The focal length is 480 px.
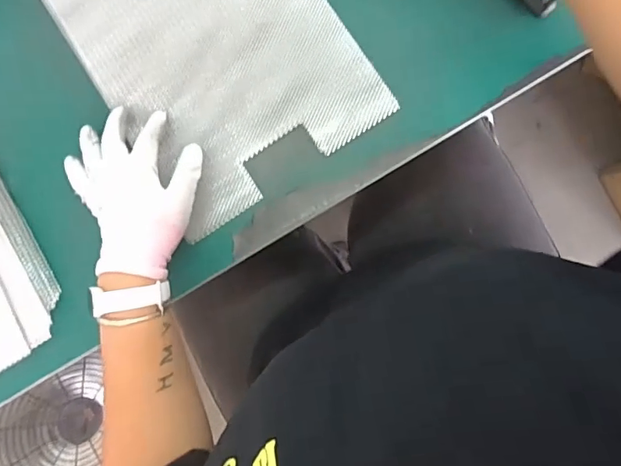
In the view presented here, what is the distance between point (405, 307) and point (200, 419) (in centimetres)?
23.8

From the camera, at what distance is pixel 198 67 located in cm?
48.5

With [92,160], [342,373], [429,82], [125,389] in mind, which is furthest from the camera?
[429,82]

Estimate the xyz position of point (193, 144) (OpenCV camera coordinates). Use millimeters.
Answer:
(-113, -87, 453)

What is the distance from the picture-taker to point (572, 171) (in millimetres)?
1135

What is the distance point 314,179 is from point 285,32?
0.502 feet

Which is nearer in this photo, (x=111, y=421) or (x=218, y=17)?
(x=111, y=421)

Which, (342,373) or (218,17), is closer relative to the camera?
(342,373)

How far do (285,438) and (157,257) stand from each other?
0.673 ft

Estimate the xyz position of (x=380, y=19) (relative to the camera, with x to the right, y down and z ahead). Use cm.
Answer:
(8.1, -24.9, 53.0)

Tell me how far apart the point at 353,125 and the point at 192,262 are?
0.694ft

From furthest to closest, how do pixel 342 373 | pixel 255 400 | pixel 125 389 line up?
pixel 125 389, pixel 255 400, pixel 342 373

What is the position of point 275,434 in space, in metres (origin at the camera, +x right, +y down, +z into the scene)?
(-0.021, 0.116, 0.301)

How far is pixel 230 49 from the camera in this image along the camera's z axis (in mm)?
479

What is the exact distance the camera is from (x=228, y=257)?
49.2 cm

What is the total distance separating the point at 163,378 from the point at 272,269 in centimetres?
23.9

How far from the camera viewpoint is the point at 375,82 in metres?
0.457

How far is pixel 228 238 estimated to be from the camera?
49.1 centimetres

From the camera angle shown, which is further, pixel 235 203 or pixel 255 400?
pixel 235 203

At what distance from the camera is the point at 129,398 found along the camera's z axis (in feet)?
1.370

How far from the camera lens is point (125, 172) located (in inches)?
17.96

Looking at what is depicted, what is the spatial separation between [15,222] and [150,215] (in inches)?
6.96

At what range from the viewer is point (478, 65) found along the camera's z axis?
492 mm
